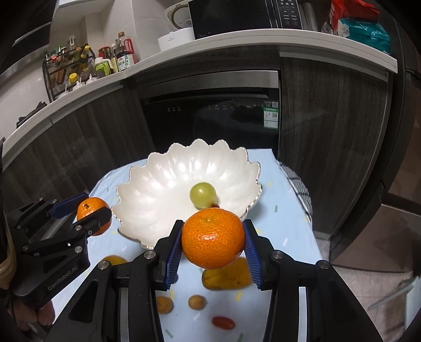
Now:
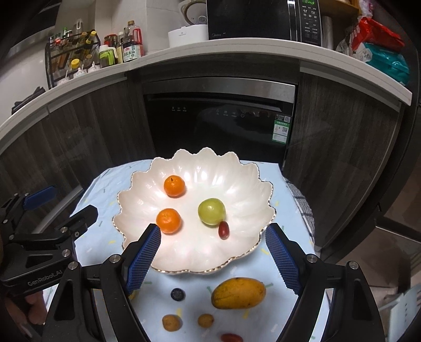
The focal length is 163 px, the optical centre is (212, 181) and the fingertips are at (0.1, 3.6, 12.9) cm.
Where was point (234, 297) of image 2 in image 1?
[223, 275]
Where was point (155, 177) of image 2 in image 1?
[151, 169]
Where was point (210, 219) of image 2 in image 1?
[200, 201]
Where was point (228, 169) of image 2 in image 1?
[220, 157]
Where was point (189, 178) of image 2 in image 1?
[184, 168]
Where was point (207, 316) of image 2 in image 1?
[198, 297]
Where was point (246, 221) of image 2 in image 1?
[236, 202]
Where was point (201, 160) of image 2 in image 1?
[194, 151]
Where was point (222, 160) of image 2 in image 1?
[214, 148]
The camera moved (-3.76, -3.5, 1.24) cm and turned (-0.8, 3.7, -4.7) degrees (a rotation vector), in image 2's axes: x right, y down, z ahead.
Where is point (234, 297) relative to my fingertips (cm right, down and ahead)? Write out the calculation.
In image 1: (223, 275)
Lens distortion: too large to triangulate
Estimated depth ≈ 17.2 cm
Right of the camera ≈ 2.8 cm
Down from the camera ≈ 15.2 cm
Offset = (right, down, depth) − fingertips = (2.8, 15.2, 17.2) − (0.1, 3.6, 12.9) = (2.7, 11.6, 4.3) cm
Between the fingers? no
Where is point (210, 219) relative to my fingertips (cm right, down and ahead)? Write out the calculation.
In image 1: (200, 201)
Lens distortion: small
Corrected for the turn = (200, 201) rotated by (0.8, -3.7, 4.7) degrees = (188, 197)
Parallax in x = 188 − 210 = -22 px
Pixels from centre = 188 − 212 = -24 px
Depth = (focal length × move right − pixels from centre × move ahead) ÷ parallax = (163 × (-3.76) − (-24) × 1.24) ÷ (-22) = (-612.88 − (-29.76)) ÷ (-22) = -583.12 ÷ (-22) = 26.5 cm
Right of the camera ≈ -0.5 cm
Down from the camera ≈ 6.3 cm
Offset = (right, down, depth) − fingertips = (-0.5, 6.3, 26.5) − (0.1, 3.6, 12.9) = (-0.6, 2.7, 13.6) cm
Between the fingers? no
